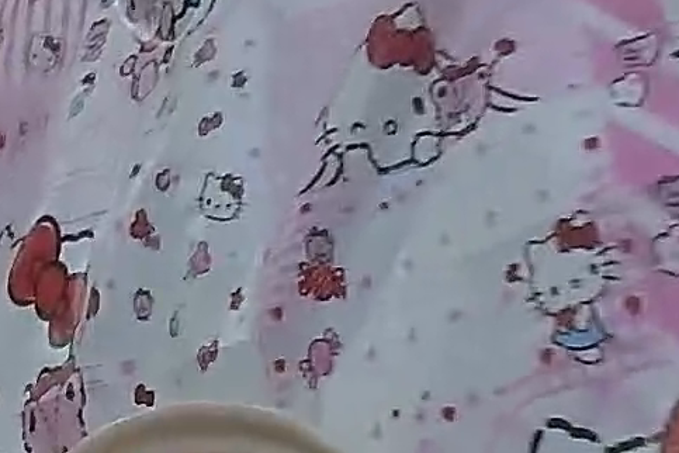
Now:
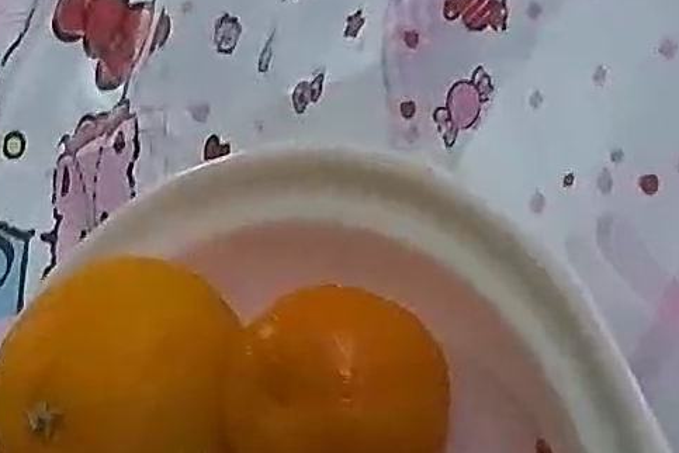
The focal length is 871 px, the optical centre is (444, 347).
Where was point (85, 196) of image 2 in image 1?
[49, 433]
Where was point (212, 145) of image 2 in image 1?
[140, 393]
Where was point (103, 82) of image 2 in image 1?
[54, 341]
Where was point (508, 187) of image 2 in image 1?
[354, 422]
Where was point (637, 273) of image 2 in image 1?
out of view
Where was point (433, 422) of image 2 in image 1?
out of view
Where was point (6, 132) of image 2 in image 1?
out of view
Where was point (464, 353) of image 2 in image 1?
out of view
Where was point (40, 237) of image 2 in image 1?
out of view
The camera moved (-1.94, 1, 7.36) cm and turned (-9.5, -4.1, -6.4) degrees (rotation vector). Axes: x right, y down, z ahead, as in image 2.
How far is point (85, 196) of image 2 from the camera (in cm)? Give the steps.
Same point in image 1: (49, 433)
Lens distortion: too large to triangulate
Depth by eye: about 22.5 cm
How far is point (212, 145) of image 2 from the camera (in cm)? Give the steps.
Same point in image 1: (140, 393)
Lens distortion: too large to triangulate
Depth by eye: about 20.3 cm
